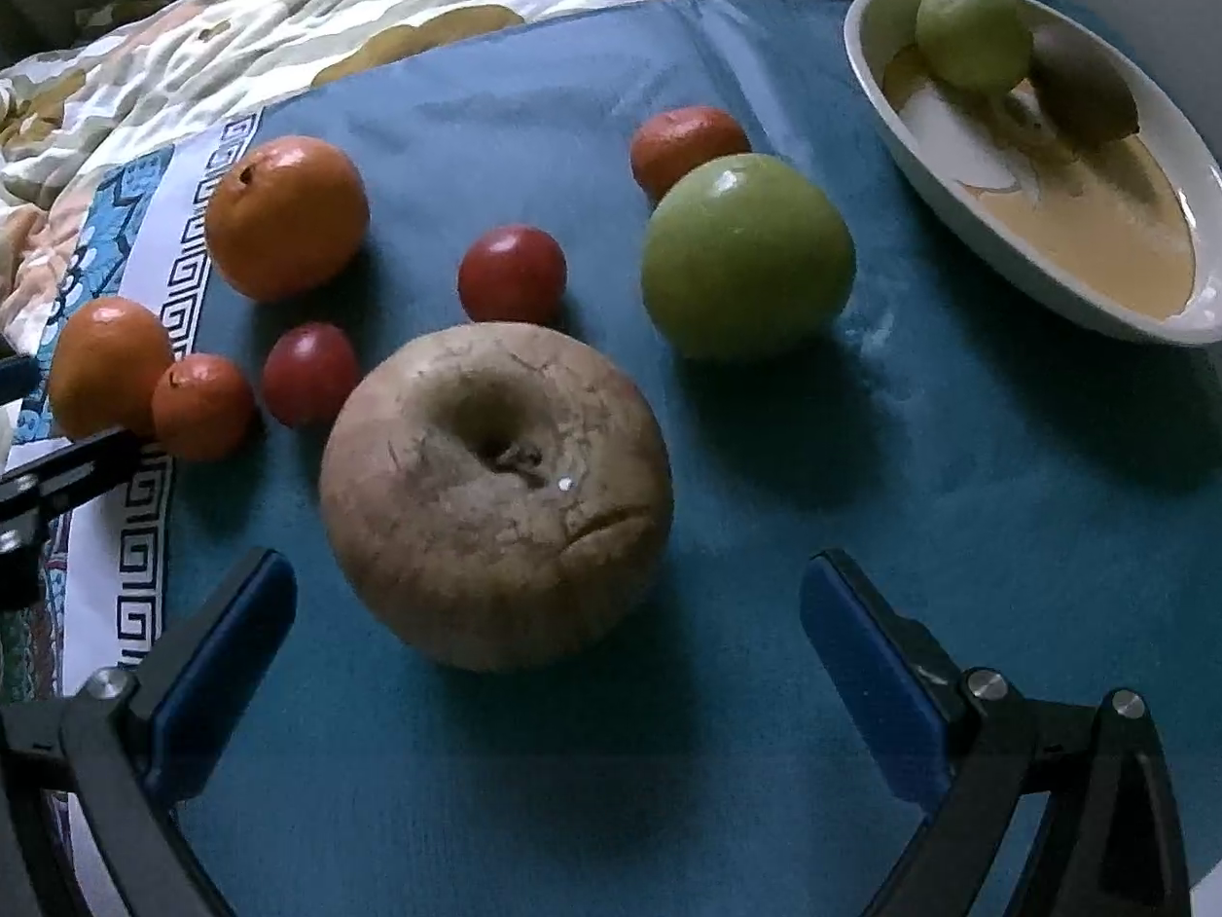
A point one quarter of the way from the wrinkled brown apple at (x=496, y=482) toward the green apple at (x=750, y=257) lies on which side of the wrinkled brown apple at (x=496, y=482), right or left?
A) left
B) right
B) right
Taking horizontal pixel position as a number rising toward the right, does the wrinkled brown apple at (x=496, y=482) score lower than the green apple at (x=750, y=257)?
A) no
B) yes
B) yes
